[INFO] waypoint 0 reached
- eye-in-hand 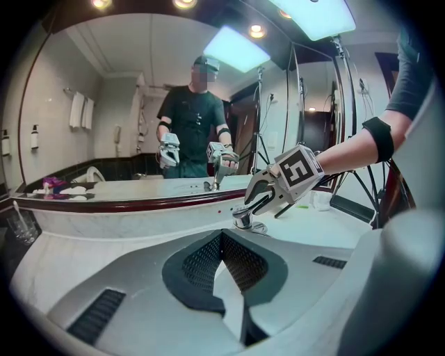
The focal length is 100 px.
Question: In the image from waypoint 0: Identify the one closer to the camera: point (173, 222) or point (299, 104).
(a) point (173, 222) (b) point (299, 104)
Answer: (a) point (173, 222)

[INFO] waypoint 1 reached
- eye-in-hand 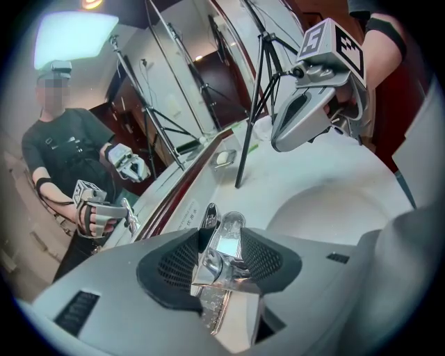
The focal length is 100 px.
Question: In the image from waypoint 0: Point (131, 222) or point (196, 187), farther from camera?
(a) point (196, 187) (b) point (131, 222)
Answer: (a) point (196, 187)

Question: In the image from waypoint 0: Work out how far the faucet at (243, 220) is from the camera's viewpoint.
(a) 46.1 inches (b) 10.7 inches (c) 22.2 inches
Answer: (b) 10.7 inches

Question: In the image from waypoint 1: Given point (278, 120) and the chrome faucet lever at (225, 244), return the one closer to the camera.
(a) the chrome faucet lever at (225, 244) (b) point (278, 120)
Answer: (b) point (278, 120)

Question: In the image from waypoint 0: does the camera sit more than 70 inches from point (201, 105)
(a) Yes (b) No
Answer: (b) No

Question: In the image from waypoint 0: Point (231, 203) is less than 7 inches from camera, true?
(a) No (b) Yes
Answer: (a) No

